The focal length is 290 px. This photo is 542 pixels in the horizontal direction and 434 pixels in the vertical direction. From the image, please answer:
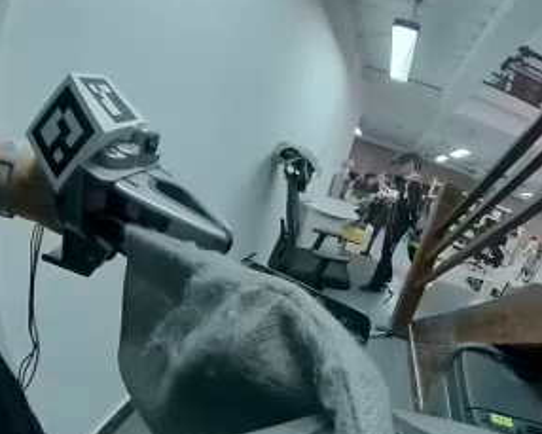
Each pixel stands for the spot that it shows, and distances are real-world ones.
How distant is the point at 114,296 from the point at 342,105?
302.8 cm

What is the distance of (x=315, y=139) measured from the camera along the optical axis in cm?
278.3

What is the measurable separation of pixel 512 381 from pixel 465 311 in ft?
1.858

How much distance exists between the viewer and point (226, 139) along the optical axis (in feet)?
4.850

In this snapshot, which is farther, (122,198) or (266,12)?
(266,12)

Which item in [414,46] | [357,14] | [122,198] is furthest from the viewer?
[357,14]

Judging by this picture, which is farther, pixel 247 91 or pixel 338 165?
pixel 338 165

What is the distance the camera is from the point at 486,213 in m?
1.106

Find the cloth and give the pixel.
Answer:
[254,347]

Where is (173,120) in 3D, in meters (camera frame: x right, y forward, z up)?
(-0.373, 1.121, 0.362)

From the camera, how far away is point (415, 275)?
200.5cm

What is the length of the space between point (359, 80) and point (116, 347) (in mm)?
3873

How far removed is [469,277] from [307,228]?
10.393 ft

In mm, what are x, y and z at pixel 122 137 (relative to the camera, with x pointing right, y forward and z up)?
(-130, 256, 70)

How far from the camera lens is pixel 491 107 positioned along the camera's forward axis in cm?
305.4

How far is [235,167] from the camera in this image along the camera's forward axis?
163.9cm

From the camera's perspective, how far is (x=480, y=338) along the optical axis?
0.878 metres

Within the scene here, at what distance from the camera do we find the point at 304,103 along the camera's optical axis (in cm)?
221.2
